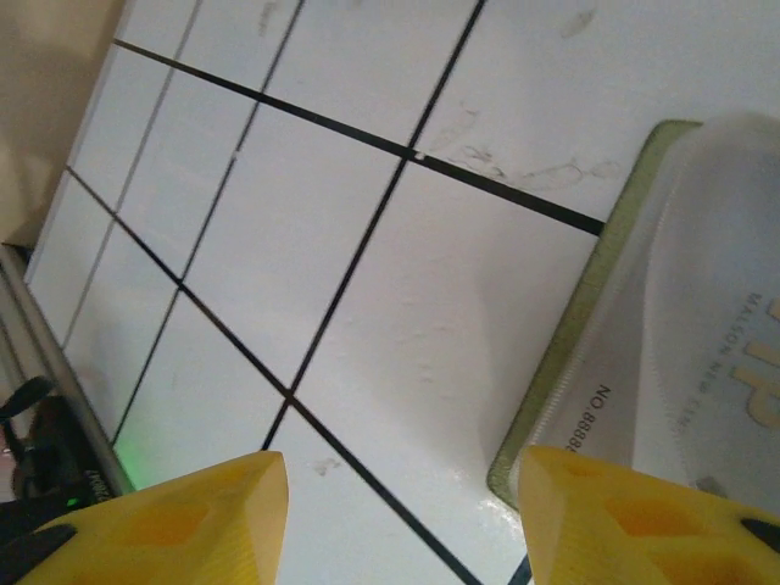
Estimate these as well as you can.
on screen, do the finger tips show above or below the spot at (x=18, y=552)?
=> above
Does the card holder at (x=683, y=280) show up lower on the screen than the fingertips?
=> no
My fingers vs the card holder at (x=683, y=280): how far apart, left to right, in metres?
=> right by 0.062 metres
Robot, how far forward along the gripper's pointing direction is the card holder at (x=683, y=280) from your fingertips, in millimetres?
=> 27 millimetres
